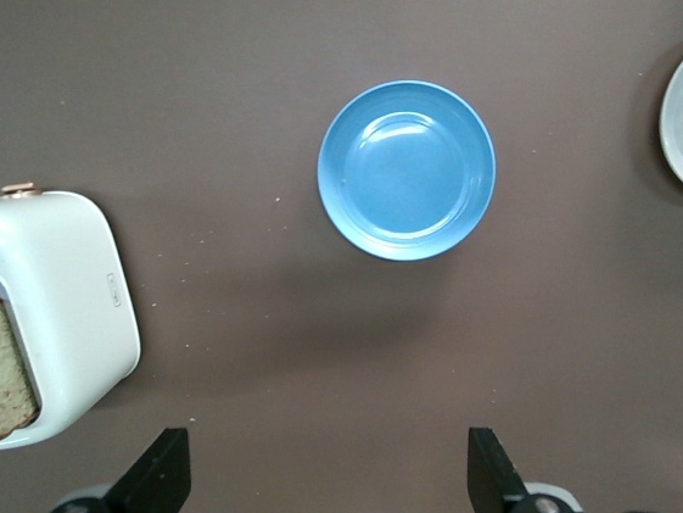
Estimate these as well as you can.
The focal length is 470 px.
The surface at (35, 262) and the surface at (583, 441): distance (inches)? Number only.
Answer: 26.3
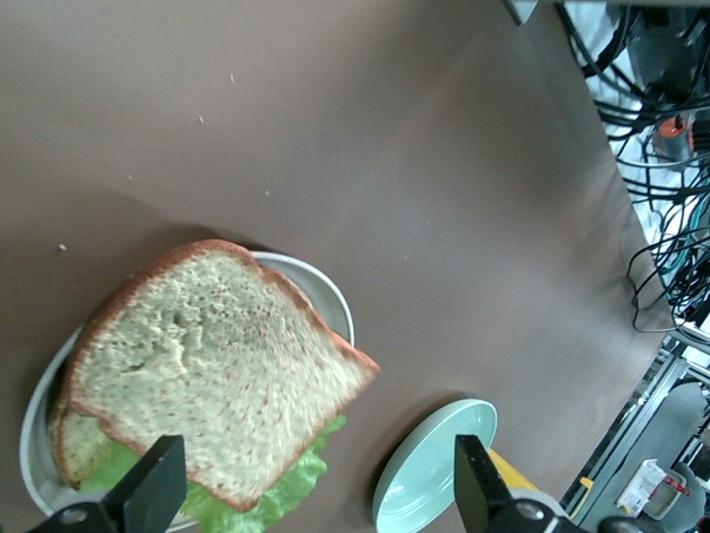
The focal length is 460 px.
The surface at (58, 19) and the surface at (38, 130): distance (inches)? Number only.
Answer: 1.7
